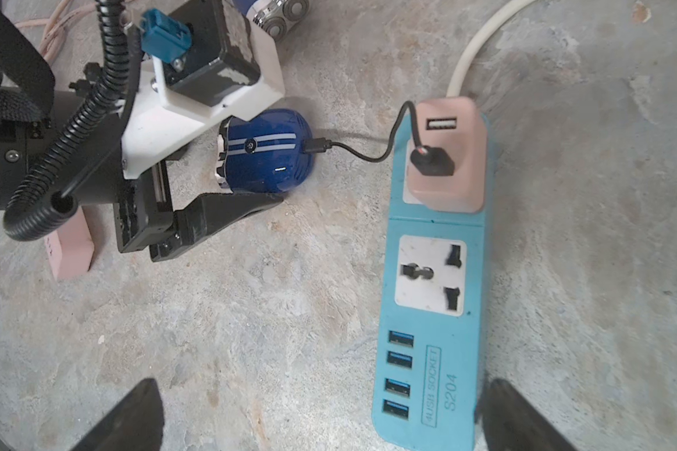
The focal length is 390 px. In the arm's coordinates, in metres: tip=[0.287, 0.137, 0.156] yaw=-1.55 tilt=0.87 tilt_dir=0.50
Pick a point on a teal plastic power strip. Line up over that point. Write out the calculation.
Teal plastic power strip: at (438, 317)
Where the gripper would land: (434, 346)
Offset right in the picture ≈ 0.002 m
Offset up in the picture ≈ 0.013 m
Picture right, in the arm's axes = (cos(yaw), sin(yaw)) = (cos(-1.55), sin(-1.55)) = (0.021, -1.000)
Picture up, in the arm's axes = (-sin(yaw), cos(yaw)) = (1.000, 0.021)
Move = offset right · picture right + offset up · picture up = 0.002 · (0.021, -1.000) + 0.013 · (1.000, 0.021) = (0.013, -0.002) m
New position = tip + move = (0.287, 0.137) + (0.013, -0.002) = (0.300, 0.135) m
Length of the move = √(0.013² + (-0.002)²) = 0.013 m
Already lined up (within 0.02 m)? 0.013 < 0.02, so yes
